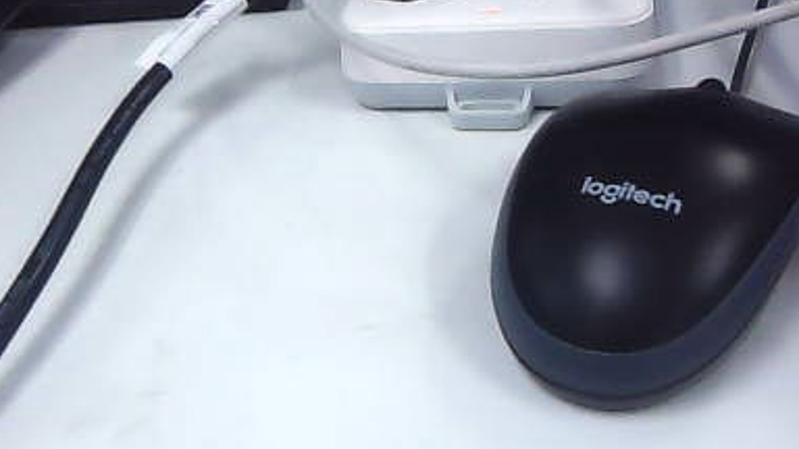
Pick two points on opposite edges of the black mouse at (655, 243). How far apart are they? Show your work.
Physical size ≈ 5.9 cm
Endpoints: (512, 171), (767, 299)
Apparent size = √((767 - 512)² + (299 - 171)²) = 285 px
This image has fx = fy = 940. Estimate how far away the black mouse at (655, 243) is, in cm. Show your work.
Depth = focal length · physical size / apparent size = 940 · 5.9 / 285 = 19.5 cm
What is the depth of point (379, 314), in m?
0.219
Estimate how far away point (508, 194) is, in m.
0.214
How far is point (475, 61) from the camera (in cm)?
27.9
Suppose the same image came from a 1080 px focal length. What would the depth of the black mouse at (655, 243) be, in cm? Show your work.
Depth = focal length · physical size / apparent size = 1080 · 5.9 / 285 = 22.4 cm
